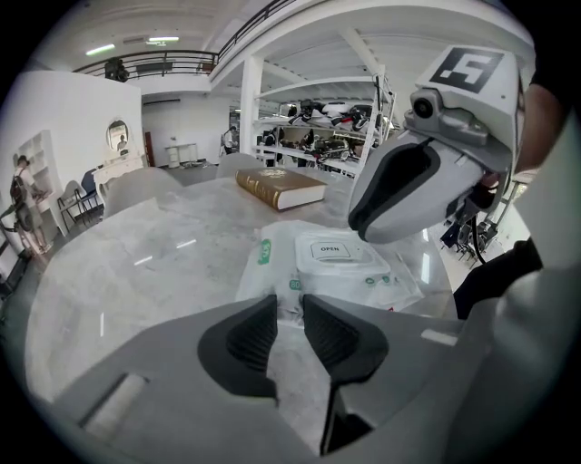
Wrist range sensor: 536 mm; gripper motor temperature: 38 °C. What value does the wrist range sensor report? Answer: The wrist range sensor reports 536 mm.
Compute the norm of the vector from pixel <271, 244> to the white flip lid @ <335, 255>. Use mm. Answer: 71 millimetres.
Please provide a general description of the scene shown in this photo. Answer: A wide-angle view shows a pale, glossy table on which a brown book and a white pack with green markings are resting. Gripper jaws extend from the bottom of the view, and a second grey and white device with a square black-and-white marker appears on the right. Behind the table is a spacious white room with chairs, shelving and an upper level with a railing.
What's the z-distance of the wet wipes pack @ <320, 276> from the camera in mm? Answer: 130 millimetres.
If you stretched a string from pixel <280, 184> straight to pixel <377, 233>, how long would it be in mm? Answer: 258 millimetres.
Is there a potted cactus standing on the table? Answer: No, there is no potted cactus on the table.
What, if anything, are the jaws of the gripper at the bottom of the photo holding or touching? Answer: The jaws appear to be at the near edge of the white pack, although it is unclear whether they are gripping it.
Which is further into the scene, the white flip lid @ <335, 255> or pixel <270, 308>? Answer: The white flip lid @ <335, 255>.
